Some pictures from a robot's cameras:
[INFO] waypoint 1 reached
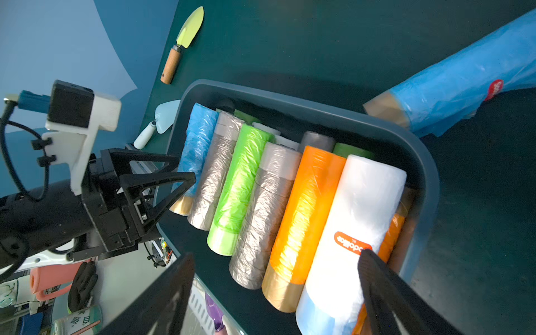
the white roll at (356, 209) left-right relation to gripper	right
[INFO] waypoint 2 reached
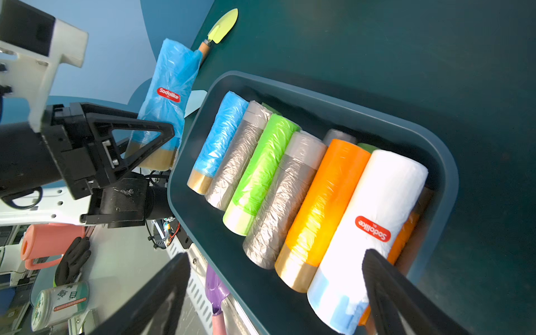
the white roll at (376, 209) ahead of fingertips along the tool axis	64 mm
